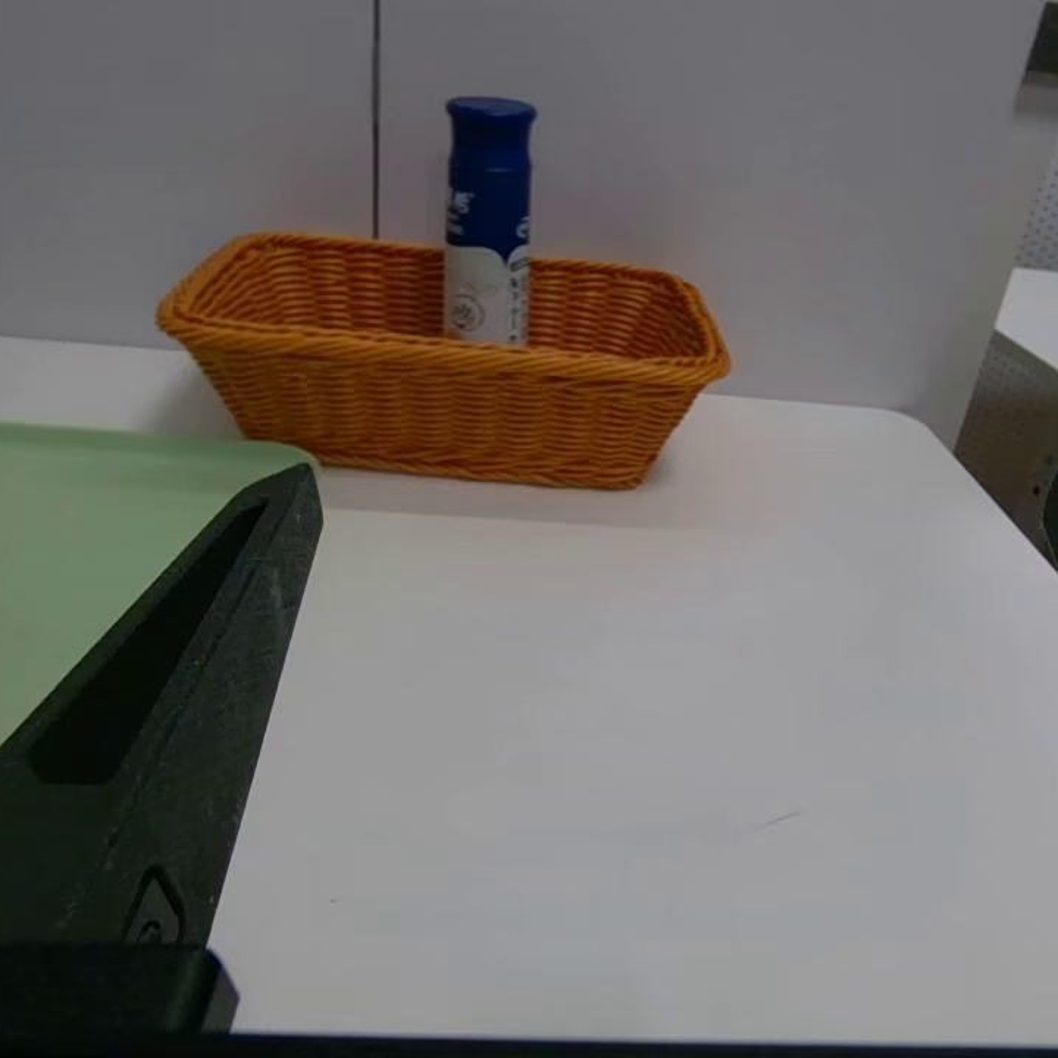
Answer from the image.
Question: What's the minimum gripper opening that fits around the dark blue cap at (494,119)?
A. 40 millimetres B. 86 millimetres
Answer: A. 40 millimetres

